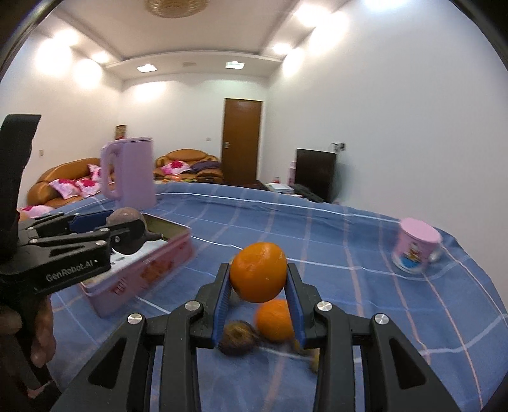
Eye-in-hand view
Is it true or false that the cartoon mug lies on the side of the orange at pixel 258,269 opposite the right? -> false
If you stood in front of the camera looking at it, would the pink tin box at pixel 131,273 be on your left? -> no
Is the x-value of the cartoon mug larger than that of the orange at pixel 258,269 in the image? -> yes
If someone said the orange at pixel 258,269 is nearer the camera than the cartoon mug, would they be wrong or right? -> right
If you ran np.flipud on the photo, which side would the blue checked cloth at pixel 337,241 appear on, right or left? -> right
